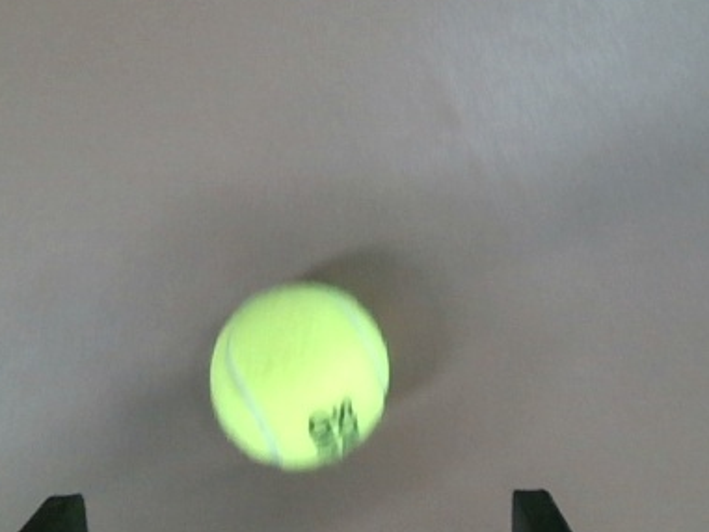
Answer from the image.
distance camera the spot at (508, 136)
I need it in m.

0.293 m

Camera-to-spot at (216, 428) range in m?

0.319 m

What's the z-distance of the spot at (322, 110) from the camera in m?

0.297 m

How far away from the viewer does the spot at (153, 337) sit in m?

0.315 m

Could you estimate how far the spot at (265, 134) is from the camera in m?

0.300 m

